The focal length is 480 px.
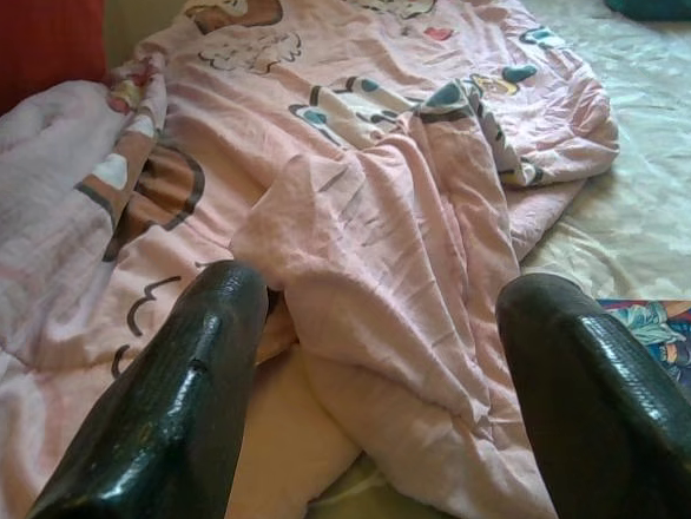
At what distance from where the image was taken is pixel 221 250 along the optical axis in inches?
14.25

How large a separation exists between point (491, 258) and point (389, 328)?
0.354 feet

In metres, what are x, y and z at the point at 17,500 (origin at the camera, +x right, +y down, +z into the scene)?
(-0.161, 0.118, 0.229)

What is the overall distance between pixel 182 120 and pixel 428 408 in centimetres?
39.5

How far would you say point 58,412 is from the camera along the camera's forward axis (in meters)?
0.262

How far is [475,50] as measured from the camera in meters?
0.736

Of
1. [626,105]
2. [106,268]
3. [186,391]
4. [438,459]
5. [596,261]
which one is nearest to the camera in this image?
[186,391]

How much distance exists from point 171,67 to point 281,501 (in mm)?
559

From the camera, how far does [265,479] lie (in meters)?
0.238

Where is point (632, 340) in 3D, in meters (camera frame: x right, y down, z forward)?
(0.042, 0.012, 0.069)

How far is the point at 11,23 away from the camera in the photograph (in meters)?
0.407

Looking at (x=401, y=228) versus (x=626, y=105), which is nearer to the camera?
(x=401, y=228)

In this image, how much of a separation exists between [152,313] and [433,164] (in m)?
0.220

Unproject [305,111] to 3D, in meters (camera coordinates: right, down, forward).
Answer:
(-0.045, -0.166, 0.541)

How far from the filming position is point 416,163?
0.334 m

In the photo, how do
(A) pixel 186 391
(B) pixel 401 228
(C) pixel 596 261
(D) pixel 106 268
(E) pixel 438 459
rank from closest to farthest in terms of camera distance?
(A) pixel 186 391, (E) pixel 438 459, (B) pixel 401 228, (D) pixel 106 268, (C) pixel 596 261

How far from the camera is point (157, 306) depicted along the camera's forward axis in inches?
12.39

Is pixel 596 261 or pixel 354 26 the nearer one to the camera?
pixel 596 261

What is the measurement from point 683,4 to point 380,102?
0.798 metres

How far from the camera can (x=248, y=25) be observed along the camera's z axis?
734 millimetres

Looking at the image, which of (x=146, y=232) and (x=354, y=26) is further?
(x=354, y=26)

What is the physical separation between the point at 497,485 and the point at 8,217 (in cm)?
34.0

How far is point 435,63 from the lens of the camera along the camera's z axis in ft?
2.255
